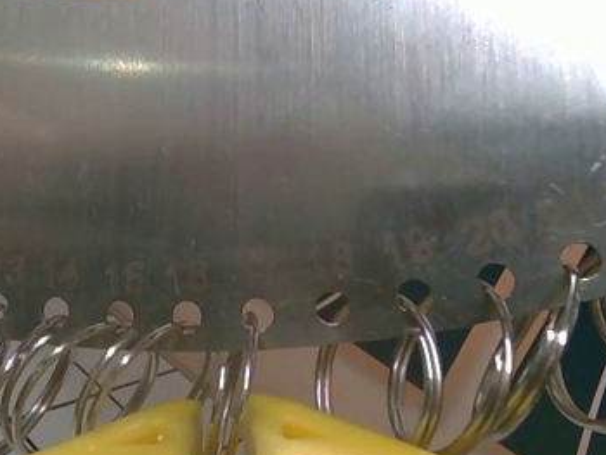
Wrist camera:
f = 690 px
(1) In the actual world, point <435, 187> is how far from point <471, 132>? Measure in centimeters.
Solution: 0.8 cm
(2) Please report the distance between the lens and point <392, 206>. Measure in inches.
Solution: 3.5 in
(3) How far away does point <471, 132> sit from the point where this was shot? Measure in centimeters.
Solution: 8.8 cm
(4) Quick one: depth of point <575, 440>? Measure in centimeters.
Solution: 54.9 cm
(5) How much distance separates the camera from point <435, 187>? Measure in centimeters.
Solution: 8.8 cm
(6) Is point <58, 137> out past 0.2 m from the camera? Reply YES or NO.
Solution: NO
